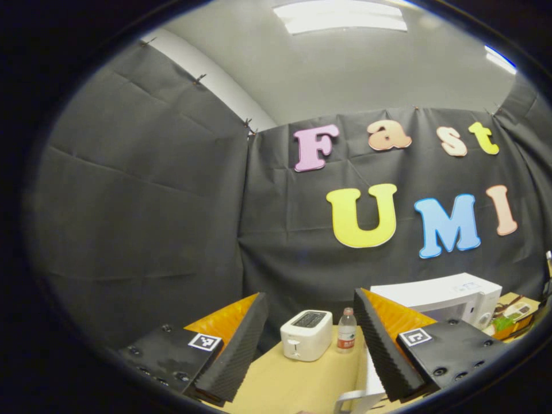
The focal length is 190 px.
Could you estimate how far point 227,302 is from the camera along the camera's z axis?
2.554 feet

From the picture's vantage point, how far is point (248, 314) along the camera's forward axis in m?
0.104

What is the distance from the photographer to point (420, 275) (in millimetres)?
585

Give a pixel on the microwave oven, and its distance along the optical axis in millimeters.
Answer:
(445, 296), 296 millimeters

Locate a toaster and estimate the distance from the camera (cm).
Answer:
(306, 334), 43.3 cm

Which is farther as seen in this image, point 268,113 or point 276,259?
point 268,113

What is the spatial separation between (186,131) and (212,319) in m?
0.987

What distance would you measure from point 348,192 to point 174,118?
39.75 inches

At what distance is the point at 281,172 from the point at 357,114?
0.742 m

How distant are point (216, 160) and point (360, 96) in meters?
2.328

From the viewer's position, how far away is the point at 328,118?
1.153 m

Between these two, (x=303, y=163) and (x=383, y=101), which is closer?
(x=303, y=163)

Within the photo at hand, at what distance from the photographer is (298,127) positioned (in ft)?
4.037

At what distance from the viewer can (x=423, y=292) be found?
386 mm

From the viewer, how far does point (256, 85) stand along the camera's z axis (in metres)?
2.168

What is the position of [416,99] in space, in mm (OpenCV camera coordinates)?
(1808, -1730, 1532)

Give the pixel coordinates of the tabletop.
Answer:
(295, 382)

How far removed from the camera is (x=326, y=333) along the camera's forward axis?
19.67 inches

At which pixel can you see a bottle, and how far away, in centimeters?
(347,330), 45.6 centimeters

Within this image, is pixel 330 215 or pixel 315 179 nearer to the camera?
pixel 330 215

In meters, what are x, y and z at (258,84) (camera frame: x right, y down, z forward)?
(-0.355, -2.042, 2.143)
